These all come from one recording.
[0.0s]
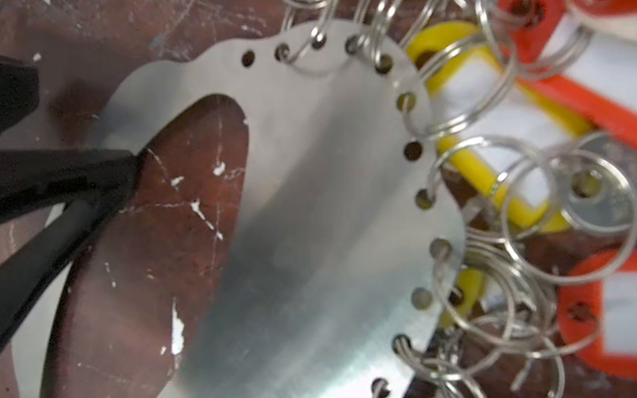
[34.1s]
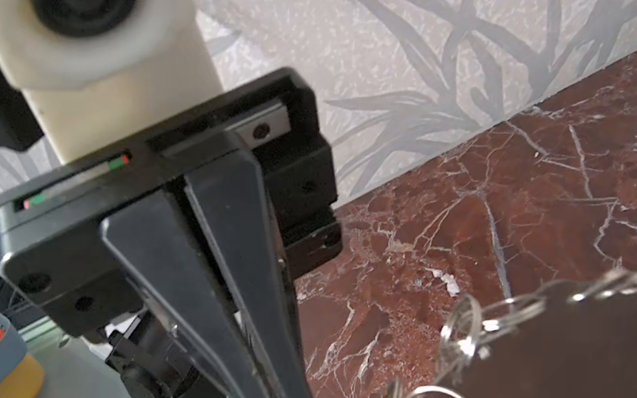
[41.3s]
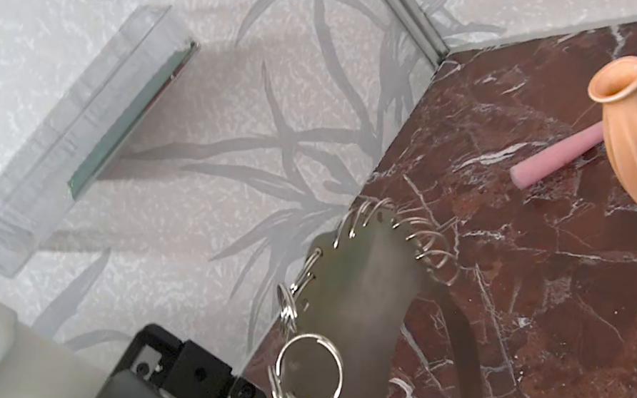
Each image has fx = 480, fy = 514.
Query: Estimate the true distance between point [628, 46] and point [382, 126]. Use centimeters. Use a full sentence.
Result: The distance separating point [628, 46] and point [382, 126] is roughly 40.3 centimeters.
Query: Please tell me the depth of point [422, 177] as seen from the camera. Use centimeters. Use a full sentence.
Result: Point [422, 177] is at a depth of 68.7 centimeters.
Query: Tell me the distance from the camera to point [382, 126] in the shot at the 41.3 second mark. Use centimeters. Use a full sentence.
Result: From where the picture was taken, point [382, 126] in the shot at the 41.3 second mark is about 88.4 centimeters away.
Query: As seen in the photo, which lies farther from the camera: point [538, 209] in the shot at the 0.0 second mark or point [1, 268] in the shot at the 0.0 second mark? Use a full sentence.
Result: From the camera's viewpoint, the farther of point [538, 209] in the shot at the 0.0 second mark and point [1, 268] in the shot at the 0.0 second mark is point [1, 268] in the shot at the 0.0 second mark.
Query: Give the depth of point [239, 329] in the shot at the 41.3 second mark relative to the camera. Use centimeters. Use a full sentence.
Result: Point [239, 329] in the shot at the 41.3 second mark sits 80.8 centimeters from the camera.
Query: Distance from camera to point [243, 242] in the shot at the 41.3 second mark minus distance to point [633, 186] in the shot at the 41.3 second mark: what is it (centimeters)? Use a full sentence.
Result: Relative to point [633, 186] in the shot at the 41.3 second mark, point [243, 242] in the shot at the 41.3 second mark is further back by 39.8 centimeters.
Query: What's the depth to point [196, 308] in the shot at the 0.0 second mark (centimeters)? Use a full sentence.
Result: Relative to the camera, point [196, 308] in the shot at the 0.0 second mark sits at a depth of 13.1 centimeters.
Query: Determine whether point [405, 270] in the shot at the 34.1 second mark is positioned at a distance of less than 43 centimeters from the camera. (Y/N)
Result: N
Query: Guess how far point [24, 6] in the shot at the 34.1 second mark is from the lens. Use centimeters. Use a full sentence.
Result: From the look of it, point [24, 6] in the shot at the 34.1 second mark is 7.9 centimeters from the camera.
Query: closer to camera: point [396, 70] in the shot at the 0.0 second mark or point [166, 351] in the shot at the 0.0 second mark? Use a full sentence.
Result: Between point [166, 351] in the shot at the 0.0 second mark and point [396, 70] in the shot at the 0.0 second mark, the nearer to the camera turns out to be point [396, 70] in the shot at the 0.0 second mark.
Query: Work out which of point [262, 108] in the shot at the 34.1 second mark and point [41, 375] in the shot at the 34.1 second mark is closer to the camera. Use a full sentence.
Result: Comparing point [262, 108] in the shot at the 34.1 second mark and point [41, 375] in the shot at the 34.1 second mark, the smaller distance from the camera belongs to point [262, 108] in the shot at the 34.1 second mark.
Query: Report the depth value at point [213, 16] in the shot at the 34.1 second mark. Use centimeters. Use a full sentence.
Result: In camera coordinates, point [213, 16] in the shot at the 34.1 second mark has a depth of 64.8 centimeters.
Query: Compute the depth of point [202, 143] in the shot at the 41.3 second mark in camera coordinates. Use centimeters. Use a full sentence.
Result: The distance from the camera to point [202, 143] in the shot at the 41.3 second mark is 74.5 centimeters.
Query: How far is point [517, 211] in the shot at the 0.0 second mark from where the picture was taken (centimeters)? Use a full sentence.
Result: From where the picture was taken, point [517, 211] in the shot at the 0.0 second mark is about 9.8 centimeters away.
